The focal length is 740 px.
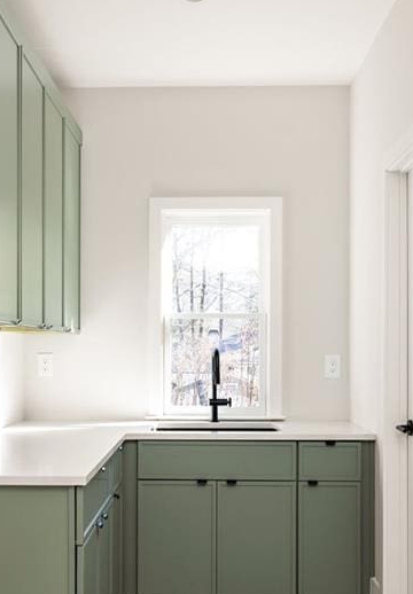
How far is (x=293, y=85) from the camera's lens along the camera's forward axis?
13.9 feet

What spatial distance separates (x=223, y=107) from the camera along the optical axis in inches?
167

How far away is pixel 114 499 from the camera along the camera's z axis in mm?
3202

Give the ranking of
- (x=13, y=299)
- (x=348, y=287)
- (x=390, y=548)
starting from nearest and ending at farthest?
(x=13, y=299)
(x=390, y=548)
(x=348, y=287)

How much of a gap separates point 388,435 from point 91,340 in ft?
5.71

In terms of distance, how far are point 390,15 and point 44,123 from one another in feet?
5.17

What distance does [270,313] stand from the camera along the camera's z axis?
4148 millimetres

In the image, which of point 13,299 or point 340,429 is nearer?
point 13,299

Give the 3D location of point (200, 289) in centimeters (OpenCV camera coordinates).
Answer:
(-4, -4, 425)

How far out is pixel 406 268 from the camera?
3336 mm

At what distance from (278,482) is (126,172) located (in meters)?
1.91

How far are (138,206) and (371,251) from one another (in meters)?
1.34

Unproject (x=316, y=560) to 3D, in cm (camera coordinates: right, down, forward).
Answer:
(54, 129, 355)

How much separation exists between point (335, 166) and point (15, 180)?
6.80 feet

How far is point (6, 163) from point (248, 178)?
1.86 meters

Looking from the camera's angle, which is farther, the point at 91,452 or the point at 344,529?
the point at 344,529

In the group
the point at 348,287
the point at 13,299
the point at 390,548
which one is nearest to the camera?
the point at 13,299

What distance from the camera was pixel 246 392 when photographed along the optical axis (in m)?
4.20

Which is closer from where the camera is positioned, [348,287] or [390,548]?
[390,548]

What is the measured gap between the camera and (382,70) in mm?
3448

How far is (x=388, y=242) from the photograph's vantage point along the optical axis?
3.37 m

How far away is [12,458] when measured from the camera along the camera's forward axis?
269 cm

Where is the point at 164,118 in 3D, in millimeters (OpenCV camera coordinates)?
(-238, -1006, 4232)
